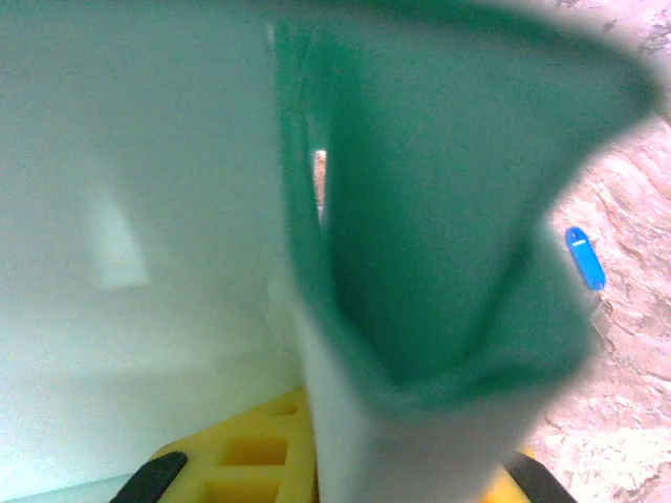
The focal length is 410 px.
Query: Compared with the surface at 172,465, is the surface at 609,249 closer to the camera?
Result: No.
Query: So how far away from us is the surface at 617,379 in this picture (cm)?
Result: 28.1 centimeters.
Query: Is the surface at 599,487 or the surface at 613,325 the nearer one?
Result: The surface at 599,487.
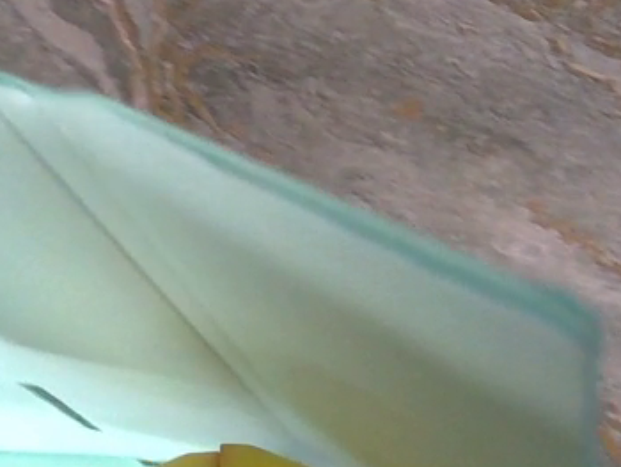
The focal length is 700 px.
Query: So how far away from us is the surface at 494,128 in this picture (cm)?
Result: 21.3 centimeters.
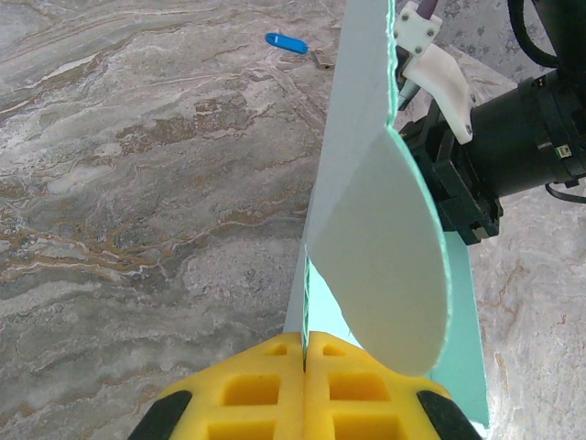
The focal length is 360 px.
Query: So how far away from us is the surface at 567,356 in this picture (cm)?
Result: 26.8 centimeters.
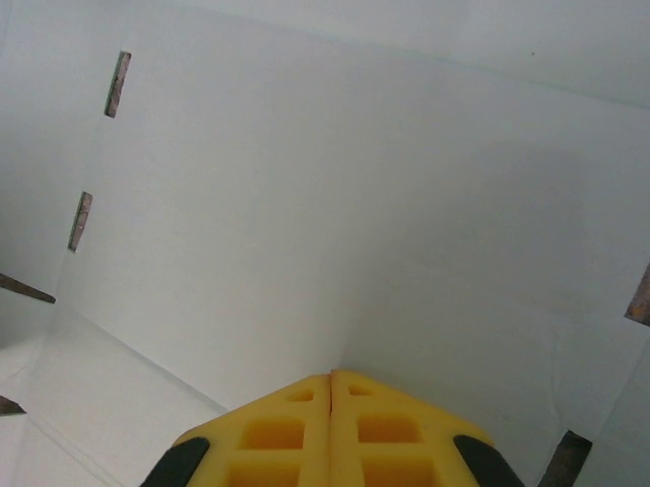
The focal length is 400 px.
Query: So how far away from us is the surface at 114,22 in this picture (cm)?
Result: 12.0 centimeters.
